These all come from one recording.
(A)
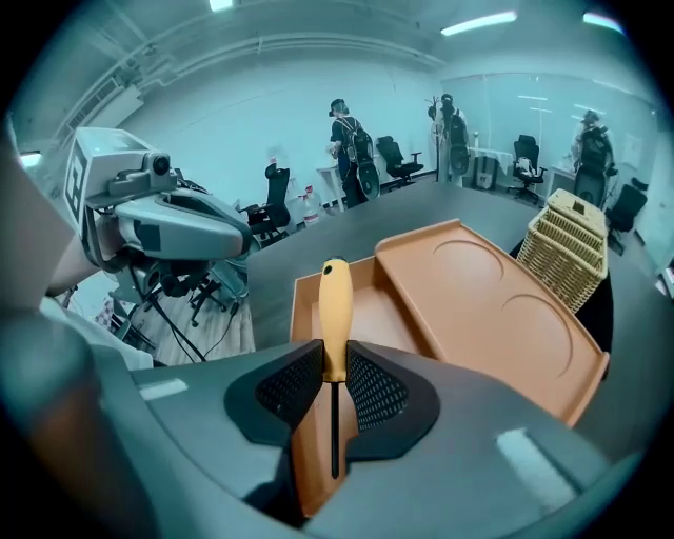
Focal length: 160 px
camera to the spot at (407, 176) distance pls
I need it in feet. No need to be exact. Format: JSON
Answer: {"answer_ft": 9}
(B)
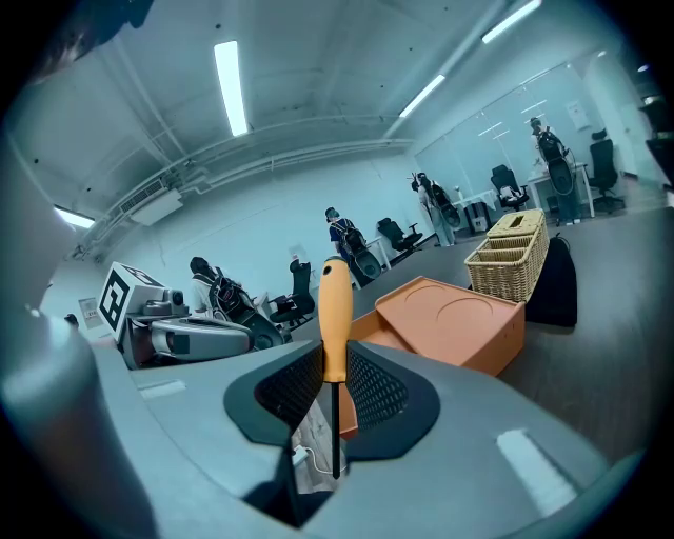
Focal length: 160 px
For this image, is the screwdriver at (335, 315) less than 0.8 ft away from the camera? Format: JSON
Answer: {"answer": true}
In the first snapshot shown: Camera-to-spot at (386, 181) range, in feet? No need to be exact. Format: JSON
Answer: {"answer_ft": 9}
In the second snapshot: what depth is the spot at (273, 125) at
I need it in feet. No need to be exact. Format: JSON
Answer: {"answer_ft": 6}
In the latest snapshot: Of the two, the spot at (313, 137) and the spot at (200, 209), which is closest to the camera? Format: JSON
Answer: {"answer": "spot at (200, 209)"}
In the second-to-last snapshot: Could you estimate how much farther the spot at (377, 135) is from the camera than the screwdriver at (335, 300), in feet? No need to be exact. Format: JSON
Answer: {"answer_ft": 8}
